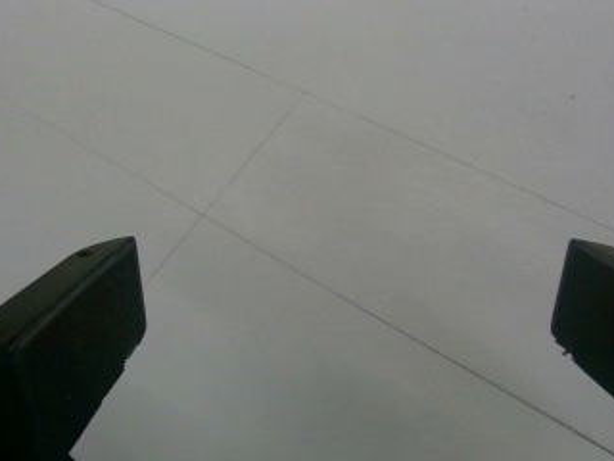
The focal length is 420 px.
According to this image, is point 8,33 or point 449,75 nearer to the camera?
point 449,75

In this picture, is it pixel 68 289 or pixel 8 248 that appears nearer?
pixel 68 289

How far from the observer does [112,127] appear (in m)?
0.232

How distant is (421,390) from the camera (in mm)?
165

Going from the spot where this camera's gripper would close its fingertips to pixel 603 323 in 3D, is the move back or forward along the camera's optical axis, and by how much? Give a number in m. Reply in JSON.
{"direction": "back", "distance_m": 0.030}

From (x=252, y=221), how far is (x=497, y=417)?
132 millimetres

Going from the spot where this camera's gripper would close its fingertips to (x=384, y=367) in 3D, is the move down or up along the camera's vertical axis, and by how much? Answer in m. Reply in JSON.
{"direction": "down", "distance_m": 0.049}

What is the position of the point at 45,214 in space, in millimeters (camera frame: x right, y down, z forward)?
(-131, -8, 208)

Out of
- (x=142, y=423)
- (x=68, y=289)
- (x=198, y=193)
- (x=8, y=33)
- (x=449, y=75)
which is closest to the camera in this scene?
(x=68, y=289)

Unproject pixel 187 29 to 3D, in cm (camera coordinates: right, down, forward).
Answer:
(-7.7, -12.8, 26.5)

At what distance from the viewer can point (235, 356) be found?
0.174m

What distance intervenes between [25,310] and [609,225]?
22.5 cm

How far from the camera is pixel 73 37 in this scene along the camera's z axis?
266mm

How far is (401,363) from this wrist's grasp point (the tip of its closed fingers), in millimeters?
81

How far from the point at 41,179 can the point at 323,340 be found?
0.554 ft

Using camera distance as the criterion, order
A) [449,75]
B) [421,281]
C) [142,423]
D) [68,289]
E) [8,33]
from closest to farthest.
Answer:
1. [68,289]
2. [142,423]
3. [421,281]
4. [449,75]
5. [8,33]

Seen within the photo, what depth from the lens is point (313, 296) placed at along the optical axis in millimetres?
184

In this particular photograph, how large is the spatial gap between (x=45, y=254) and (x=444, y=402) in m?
0.191

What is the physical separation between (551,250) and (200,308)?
0.526 feet

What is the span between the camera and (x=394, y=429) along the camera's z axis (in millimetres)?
160

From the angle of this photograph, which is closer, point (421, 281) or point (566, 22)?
point (421, 281)

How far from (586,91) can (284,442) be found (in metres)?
0.238

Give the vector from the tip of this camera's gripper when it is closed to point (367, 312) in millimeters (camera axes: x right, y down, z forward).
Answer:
(17, 29, 67)

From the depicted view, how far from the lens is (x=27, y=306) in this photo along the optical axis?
2.44 inches

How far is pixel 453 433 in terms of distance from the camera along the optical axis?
0.519ft

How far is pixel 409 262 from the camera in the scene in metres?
0.189

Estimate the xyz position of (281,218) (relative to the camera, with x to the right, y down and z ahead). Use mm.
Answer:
(-13, -6, 202)
